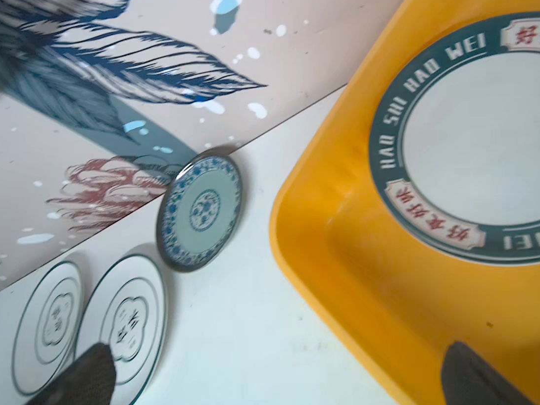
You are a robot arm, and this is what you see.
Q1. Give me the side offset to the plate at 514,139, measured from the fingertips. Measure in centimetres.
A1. 16.5 centimetres to the right to line up with the plate at 514,139.

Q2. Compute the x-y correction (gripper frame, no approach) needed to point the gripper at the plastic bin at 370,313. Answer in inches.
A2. To center the plastic bin at 370,313 on the tool axis, the gripper moves 2.9 inches to the right and 4.9 inches down.

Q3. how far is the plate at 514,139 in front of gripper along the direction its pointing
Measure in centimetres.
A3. About 15.0 centimetres along the axis.

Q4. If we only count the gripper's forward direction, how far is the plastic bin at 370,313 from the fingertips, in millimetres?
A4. It's 123 millimetres.

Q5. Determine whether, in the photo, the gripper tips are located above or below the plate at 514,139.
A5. In the photo, the gripper tips are below the plate at 514,139.

